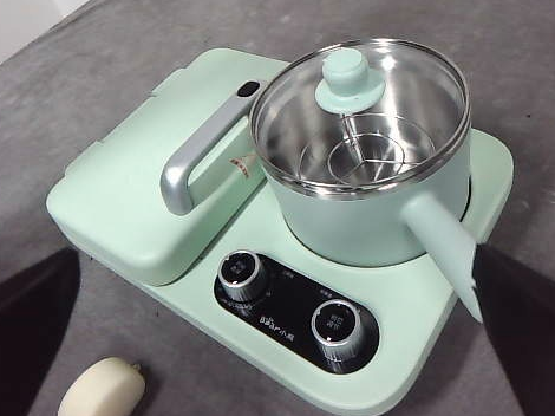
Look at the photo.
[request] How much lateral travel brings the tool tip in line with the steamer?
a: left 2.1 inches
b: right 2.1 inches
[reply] b
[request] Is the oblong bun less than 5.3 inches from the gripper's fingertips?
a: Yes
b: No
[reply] b
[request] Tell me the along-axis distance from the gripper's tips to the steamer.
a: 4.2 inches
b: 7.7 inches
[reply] b
